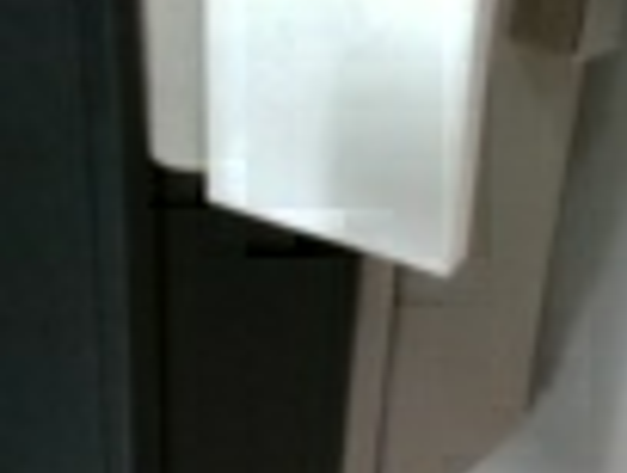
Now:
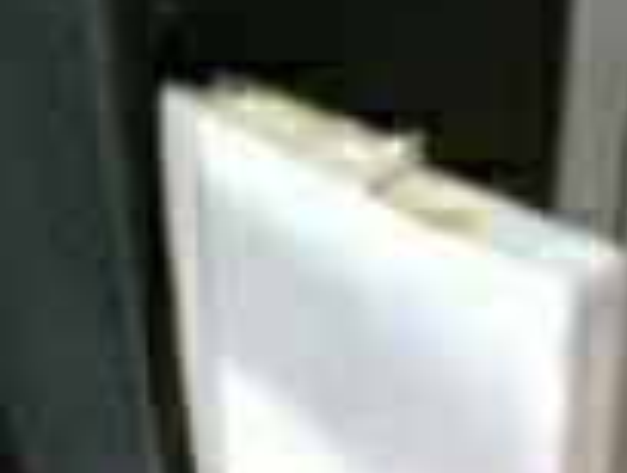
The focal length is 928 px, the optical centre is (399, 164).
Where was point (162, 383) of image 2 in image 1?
[129, 52]
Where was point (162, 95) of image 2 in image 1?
out of view
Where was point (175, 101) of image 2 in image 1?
out of view
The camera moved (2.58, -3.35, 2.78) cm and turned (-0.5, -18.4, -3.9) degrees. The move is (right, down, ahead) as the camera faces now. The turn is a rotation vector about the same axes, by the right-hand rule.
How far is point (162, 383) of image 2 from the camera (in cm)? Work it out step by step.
Match in image 1: (129, 52)
Lens distortion: small
Without the rotation = (129, 52) rotated by (0.5, 18.4, 3.9) degrees = (442, 41)
Parallax in y = 41 - 383 = -342 px
Pixels from centre = 41 - 164 = -123 px
Depth = (focal length * move down - pixels from centre * move ahead) / parallax = (928 * (-3.35) - (-123) * 2.78) / (-342) = (-3108.8 - (-341.94)) / (-342) = -2766.86 / (-342) = 8.1 cm
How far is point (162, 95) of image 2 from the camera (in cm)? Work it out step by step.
Match in image 1: out of view, so can't triangulate
Depth ~ 7.1 cm
